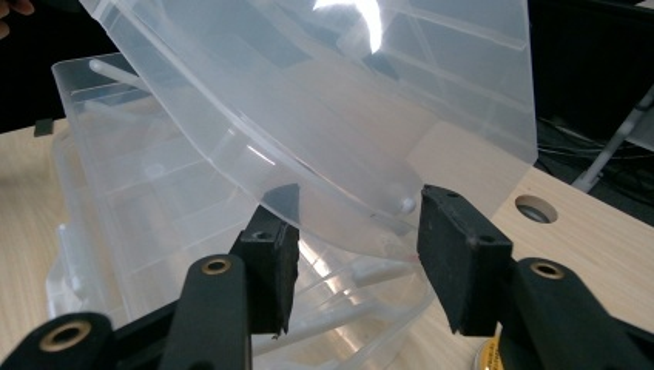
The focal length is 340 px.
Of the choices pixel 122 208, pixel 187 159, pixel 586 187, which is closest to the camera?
pixel 122 208

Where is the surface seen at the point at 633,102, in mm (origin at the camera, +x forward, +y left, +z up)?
(1524, -1401, 379)

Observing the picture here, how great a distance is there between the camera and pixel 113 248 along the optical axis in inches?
12.69

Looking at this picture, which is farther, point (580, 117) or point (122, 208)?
point (580, 117)

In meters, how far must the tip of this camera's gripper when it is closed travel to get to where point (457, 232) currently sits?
0.042

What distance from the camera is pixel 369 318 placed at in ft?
0.967

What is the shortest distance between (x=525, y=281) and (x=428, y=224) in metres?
0.034

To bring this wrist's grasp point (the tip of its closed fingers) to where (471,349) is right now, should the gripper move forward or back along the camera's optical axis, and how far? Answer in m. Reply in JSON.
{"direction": "forward", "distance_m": 0.168}

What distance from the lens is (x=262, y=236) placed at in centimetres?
7.6

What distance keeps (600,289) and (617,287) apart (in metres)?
0.019

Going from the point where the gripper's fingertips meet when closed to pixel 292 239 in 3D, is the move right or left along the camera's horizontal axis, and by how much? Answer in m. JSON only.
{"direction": "left", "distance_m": 0.018}

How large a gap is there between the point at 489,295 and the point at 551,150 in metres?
1.967

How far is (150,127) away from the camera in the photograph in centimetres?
45.5

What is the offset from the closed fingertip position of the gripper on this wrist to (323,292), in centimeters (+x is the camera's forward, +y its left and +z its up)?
(19.3, 1.2, -9.1)

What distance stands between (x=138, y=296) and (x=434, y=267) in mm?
288

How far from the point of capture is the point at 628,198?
57.65 inches

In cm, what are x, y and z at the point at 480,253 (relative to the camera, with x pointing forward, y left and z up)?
(6.9, -3.2, -1.4)

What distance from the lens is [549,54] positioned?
5.619 ft

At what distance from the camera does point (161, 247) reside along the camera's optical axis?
32.5 cm

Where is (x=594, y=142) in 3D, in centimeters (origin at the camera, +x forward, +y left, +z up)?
(173.4, -139.6, 22.2)

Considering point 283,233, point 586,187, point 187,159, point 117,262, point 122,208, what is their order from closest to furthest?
point 283,233
point 117,262
point 122,208
point 187,159
point 586,187

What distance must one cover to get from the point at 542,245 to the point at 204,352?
41.2 cm

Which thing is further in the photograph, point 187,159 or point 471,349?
point 187,159

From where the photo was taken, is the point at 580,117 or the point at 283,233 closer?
the point at 283,233

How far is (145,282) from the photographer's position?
30.0 cm

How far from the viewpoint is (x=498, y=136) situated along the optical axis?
196mm

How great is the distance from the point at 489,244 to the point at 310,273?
0.865 ft
